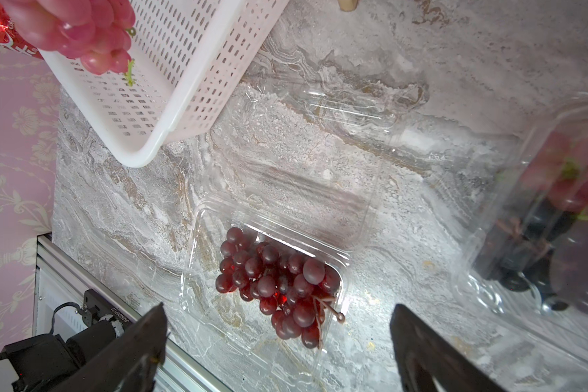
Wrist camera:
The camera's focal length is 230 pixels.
distance from fingertips to the container near (530,276): 0.187 m
